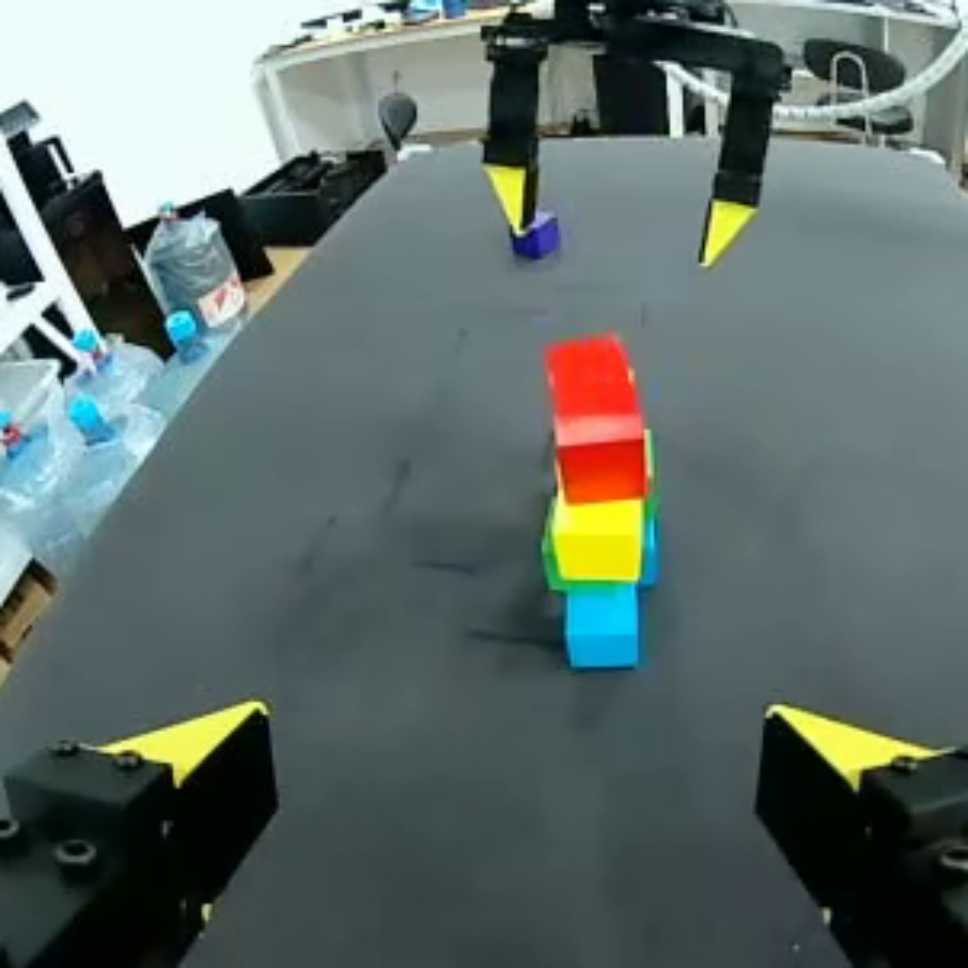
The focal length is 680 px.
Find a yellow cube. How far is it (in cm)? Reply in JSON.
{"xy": [597, 536], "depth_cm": 24.0}
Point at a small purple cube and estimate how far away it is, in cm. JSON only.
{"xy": [549, 238], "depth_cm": 55.5}
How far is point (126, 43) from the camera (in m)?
1.816
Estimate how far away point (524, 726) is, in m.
0.279
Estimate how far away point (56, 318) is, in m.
1.534
